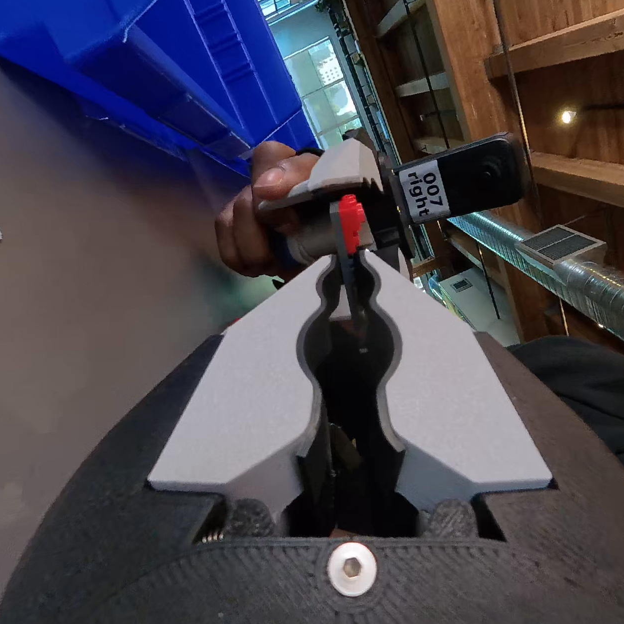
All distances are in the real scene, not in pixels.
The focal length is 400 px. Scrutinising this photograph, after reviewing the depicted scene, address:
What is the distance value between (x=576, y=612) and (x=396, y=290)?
0.248 ft

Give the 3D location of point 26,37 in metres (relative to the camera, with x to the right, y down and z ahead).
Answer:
(-0.103, -0.101, 0.155)

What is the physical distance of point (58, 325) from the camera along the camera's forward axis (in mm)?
139

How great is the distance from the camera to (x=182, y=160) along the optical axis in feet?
1.052

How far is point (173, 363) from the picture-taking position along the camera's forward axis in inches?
7.57

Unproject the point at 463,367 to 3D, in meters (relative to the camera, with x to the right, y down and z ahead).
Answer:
(0.033, 0.012, 0.083)

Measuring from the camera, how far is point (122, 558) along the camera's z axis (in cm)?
5.9

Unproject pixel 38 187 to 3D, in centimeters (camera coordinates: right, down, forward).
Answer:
(-9.8, -4.6, 15.7)

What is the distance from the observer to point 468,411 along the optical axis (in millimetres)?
74

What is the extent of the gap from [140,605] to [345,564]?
0.025m

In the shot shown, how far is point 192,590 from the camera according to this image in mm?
51

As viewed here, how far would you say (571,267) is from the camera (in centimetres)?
313.9

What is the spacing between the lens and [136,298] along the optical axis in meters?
0.186

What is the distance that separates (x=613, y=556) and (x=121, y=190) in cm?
23.2

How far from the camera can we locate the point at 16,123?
0.160 m
